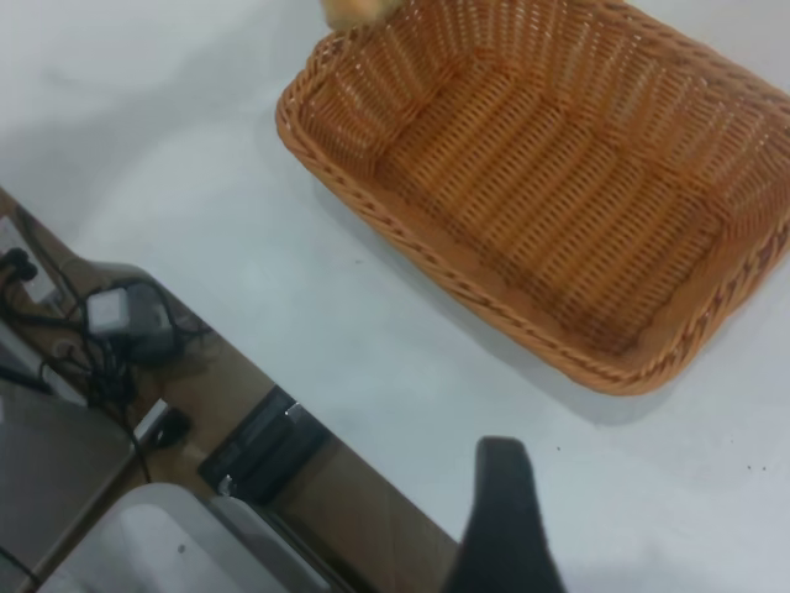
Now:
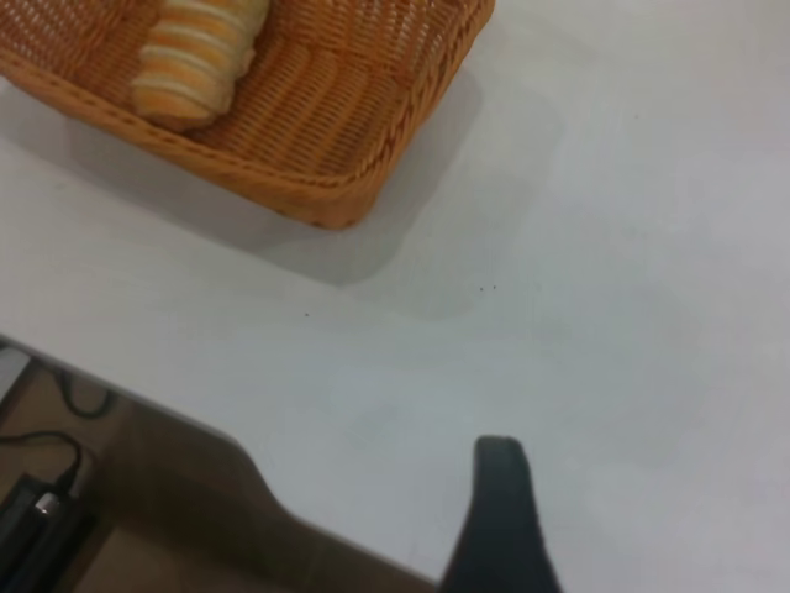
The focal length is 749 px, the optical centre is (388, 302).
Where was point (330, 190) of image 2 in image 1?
[610, 383]
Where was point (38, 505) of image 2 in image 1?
[287, 413]
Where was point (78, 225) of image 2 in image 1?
[367, 305]
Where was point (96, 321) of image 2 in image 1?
[370, 405]
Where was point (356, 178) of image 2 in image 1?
[640, 374]
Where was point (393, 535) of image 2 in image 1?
out of view
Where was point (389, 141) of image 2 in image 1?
[685, 337]
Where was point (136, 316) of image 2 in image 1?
[403, 409]
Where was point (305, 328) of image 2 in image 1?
[555, 460]
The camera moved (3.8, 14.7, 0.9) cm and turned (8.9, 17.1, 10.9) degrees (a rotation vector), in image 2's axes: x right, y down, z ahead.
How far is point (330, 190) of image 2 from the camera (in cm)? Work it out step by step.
Same point in image 1: (610, 383)
Lens distortion: small
Without the rotation = (610, 383) rotated by (-8.9, -17.1, -10.9) degrees = (406, 475)
Disparity in y = 475 - 190 = 285 px
Pixels from centre = 475 - 302 = 173 px
Depth = (focal length * move down - pixels from centre * move ahead) / disparity = (749 * 14.7 - 173 * 0.9) / 285 = (11010.3 - 155.7) / 285 = 10854.6 / 285 = 38.1 cm
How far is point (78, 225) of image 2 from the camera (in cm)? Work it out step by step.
Same point in image 1: (367, 305)
Lens distortion: small
Without the rotation = (367, 305) rotated by (-8.9, -17.1, -10.9) degrees = (146, 453)
Disparity in y = 453 - 225 = 228 px
Pixels from centre = 453 - 302 = 151 px
Depth = (focal length * move down - pixels from centre * move ahead) / disparity = (749 * 14.7 - 151 * 0.9) / 228 = (11010.3 - 135.9) / 228 = 10874.4 / 228 = 47.7 cm
